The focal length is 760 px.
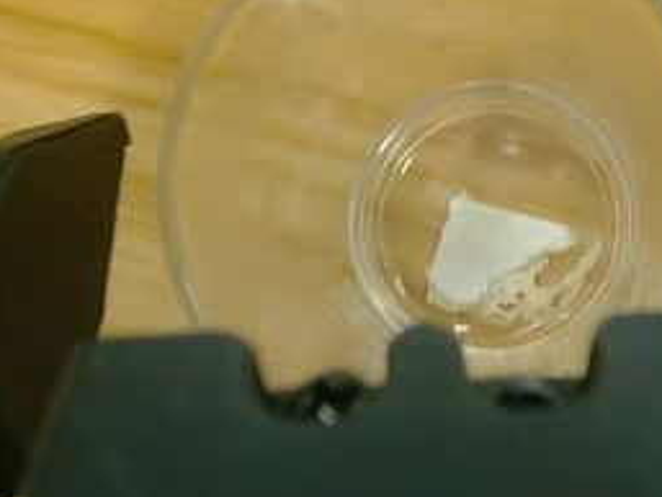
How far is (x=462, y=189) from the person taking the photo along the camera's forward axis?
0.172 meters

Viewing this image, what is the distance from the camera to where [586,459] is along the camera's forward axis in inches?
1.91

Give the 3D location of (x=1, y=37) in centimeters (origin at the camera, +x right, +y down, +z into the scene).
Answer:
(-9.1, -5.9, 22.0)

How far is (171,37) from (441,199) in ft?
0.282

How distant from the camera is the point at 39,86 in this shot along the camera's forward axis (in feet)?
0.705

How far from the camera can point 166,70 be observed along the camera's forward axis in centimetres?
20.3

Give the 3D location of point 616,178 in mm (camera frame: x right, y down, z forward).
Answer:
(61, -15, 157)

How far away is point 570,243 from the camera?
0.538 feet

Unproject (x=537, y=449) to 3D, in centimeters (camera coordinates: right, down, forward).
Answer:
(1.3, 1.3, 5.0)

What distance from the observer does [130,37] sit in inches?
8.14

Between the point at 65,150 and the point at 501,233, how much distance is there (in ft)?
0.323

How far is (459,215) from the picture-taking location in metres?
0.172

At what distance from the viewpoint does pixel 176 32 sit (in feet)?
0.663

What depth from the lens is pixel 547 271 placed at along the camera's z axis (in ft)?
0.541

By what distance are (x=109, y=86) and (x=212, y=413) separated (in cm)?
17.0

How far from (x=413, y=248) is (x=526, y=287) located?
2.7 centimetres
